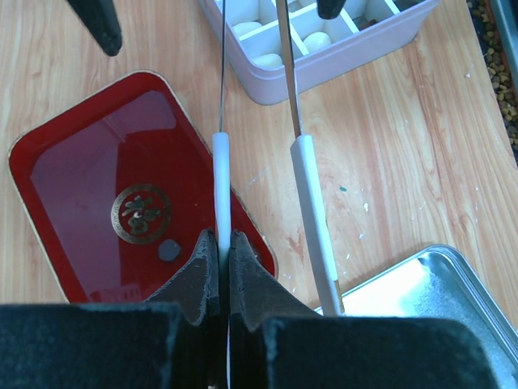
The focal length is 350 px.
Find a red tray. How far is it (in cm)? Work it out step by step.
Location: (112, 166)
Endpoints: (40, 241), (206, 147)
Span in pixels = sqrt((206 - 40)**2 + (241 - 147)**2) = 191 px
Actual span ~ 17.0 cm
Distance = focal length * actual span / span in pixels = 350 * 17.0 / 191 = 31.2 cm
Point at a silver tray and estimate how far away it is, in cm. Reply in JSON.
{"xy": [430, 287], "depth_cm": 28.7}
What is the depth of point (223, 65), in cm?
34.6
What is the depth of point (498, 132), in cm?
31.4
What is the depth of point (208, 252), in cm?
11.5
